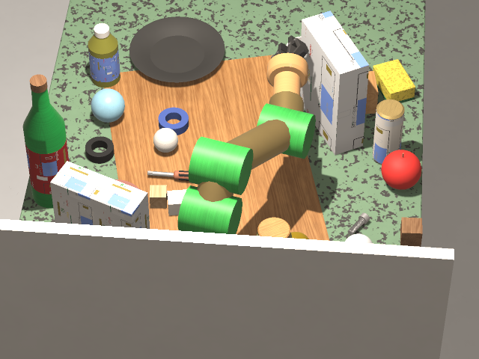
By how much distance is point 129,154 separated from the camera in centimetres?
324.8

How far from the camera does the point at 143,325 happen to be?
2545 millimetres

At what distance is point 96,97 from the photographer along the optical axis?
128.70 inches

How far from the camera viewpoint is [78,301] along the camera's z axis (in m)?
2.51

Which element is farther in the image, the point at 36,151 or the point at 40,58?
the point at 40,58

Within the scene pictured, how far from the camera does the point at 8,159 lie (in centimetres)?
412.8

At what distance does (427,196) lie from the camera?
4.05 m

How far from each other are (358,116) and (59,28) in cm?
146.6

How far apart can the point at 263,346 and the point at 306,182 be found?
0.69 meters

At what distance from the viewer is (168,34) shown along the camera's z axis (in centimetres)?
346.7

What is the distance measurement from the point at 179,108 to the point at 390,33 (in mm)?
494

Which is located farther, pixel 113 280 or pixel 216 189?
pixel 216 189

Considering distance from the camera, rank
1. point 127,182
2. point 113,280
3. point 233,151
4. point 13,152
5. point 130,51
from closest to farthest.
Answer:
1. point 113,280
2. point 233,151
3. point 127,182
4. point 130,51
5. point 13,152

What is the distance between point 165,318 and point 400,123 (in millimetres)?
812

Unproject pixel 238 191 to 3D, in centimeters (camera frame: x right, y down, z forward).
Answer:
(-0.2, 2.0, 288.1)

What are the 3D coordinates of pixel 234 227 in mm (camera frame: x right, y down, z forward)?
(-8, 84, 2922)

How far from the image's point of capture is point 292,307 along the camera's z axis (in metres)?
2.48
